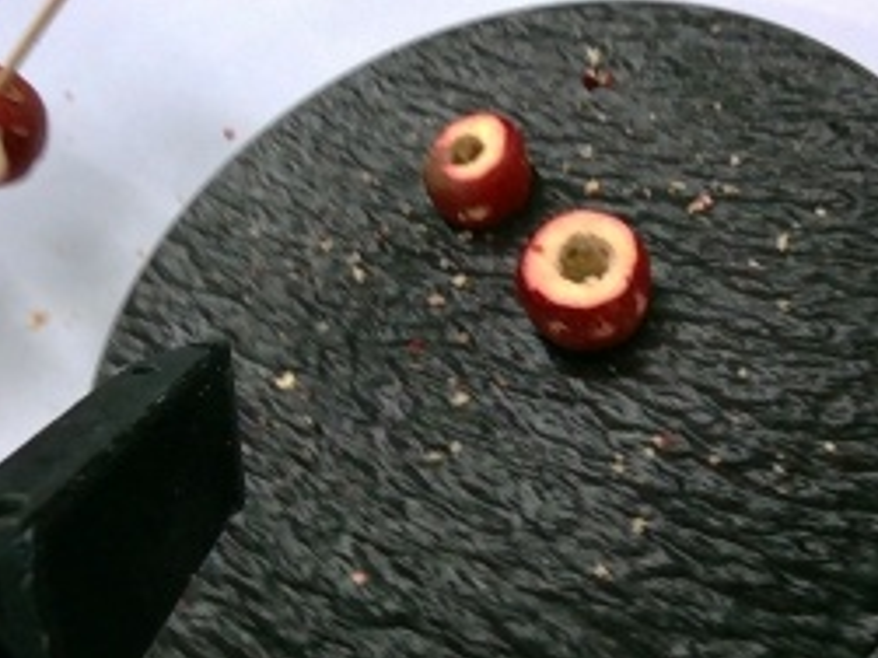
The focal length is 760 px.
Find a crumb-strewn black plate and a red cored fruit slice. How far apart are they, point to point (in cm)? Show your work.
Crumb-strewn black plate: at (554, 540), depth ≈ 15.0 cm
Red cored fruit slice: at (582, 285), depth ≈ 16.2 cm
Difference across the image ≈ 5.1 cm
Depth difference = 16.2 − 15.0 = 1.2 cm
Total distance = √(difference across the image² + depth difference²) = √(5.1² + 1.2²) = 5.2 cm
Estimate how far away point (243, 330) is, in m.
0.203
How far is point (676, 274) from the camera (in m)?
0.178
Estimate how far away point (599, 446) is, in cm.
16.0
